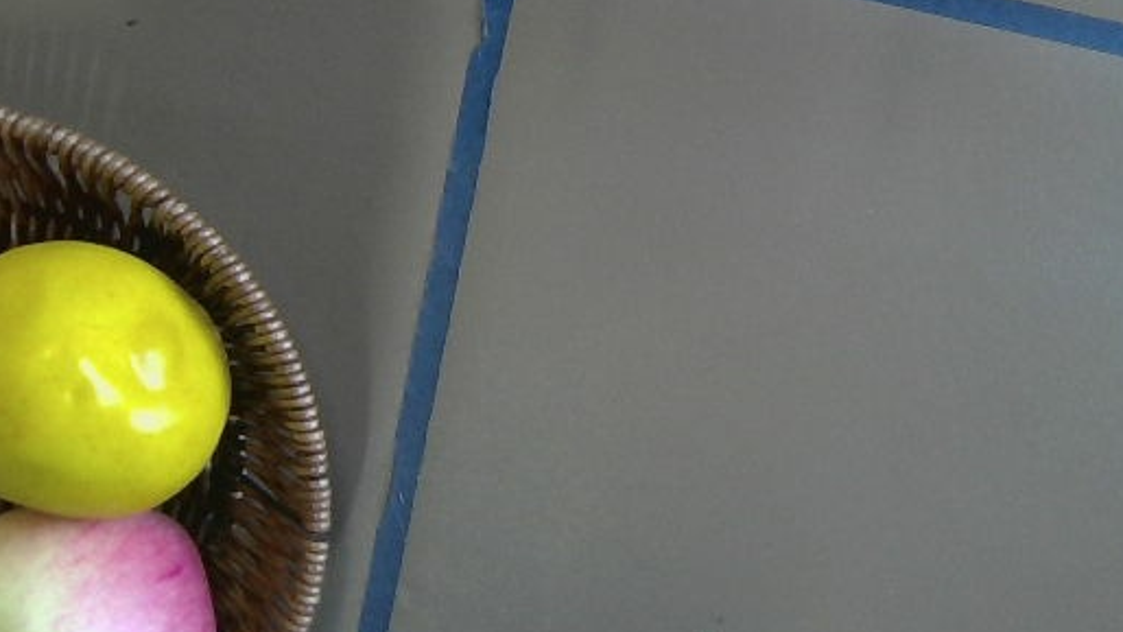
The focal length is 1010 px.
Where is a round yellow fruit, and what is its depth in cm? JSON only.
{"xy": [75, 372], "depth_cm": 24.9}
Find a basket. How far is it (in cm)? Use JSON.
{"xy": [12, 178], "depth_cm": 29.2}
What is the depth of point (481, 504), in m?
0.338
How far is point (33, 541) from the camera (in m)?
0.262
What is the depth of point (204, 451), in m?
0.274
